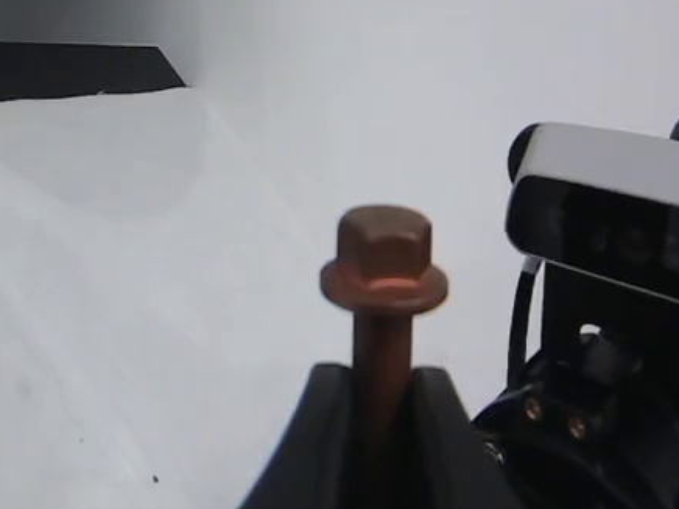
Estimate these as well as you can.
which of the point at [355, 477] and the point at [594, 259] does the camera see from farther away
point at [594, 259]
distance camera the point at [466, 161]
Answer in cm. Leave out the unit.
51.6
Depth reading at the point at [552, 11]? Answer in cm. Leave out the unit.
46.8
Answer this for the image: the point at [653, 424] closer to the camera than the point at [497, 221]?
Yes.
Estimate depth: the point at [615, 335]. Answer in cm. Leave out the unit.
20.0
Calculate the distance from the point at [355, 477] to the point at [466, 161]. Answer in cm. Leave out the unit.
42.7
How far would I have to move to get from the point at [653, 424] to the point at [615, 335] in a straight line? Answer in cm. Leave out the unit.
2.3
